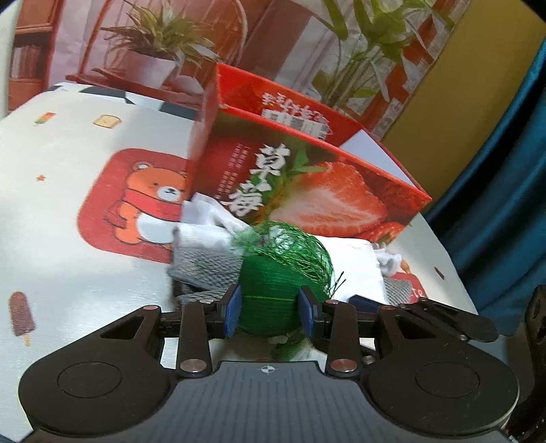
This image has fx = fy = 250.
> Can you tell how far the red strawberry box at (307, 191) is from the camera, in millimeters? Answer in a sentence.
The range from the camera to the red strawberry box at (307, 191) is 248 millimeters.
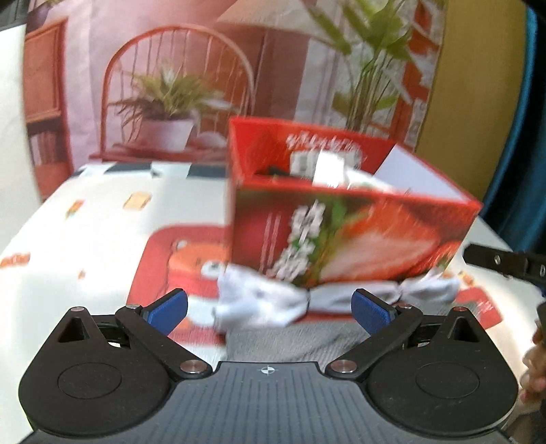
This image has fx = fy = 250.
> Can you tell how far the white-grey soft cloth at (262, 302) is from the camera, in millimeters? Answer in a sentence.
The range from the camera to the white-grey soft cloth at (262, 302) is 210 millimeters.
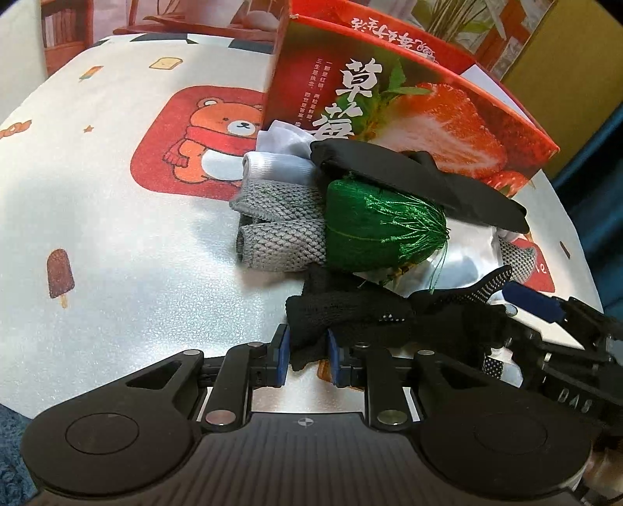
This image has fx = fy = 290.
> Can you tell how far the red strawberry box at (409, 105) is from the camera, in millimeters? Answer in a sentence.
The range from the camera to the red strawberry box at (409, 105) is 190 millimeters.
